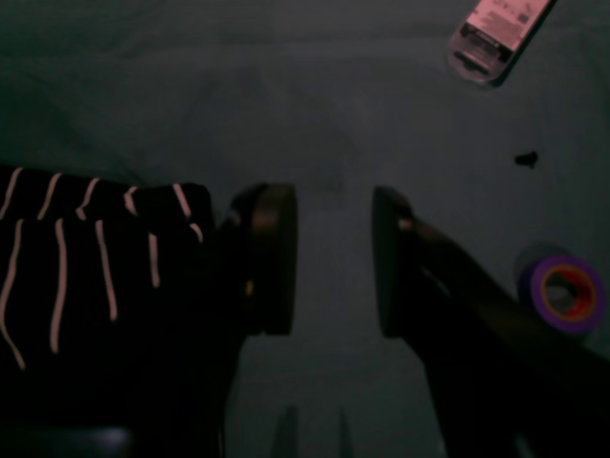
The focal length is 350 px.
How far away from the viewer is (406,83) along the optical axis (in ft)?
0.885

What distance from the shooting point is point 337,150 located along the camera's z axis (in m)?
0.255

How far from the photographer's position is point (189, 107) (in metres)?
0.260

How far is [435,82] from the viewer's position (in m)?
0.270

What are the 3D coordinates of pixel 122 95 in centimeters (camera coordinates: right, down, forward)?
(-13.1, -9.6, 26.1)

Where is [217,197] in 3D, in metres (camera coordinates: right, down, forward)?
(-0.059, -0.022, 0.244)

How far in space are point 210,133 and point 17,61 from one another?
152mm

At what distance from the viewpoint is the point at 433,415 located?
0.212 m

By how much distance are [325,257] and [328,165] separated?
6.7 centimetres

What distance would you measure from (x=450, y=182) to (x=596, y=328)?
14.3 cm

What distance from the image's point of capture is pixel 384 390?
215 mm

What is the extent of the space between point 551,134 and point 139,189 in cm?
30.7

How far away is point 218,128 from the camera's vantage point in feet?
0.843

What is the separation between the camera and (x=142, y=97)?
0.261m

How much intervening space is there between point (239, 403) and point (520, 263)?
210mm

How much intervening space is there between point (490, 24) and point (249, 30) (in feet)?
0.627

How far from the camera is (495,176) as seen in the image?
25.2cm

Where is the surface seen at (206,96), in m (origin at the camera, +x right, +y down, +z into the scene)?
(-0.072, -0.098, 0.263)
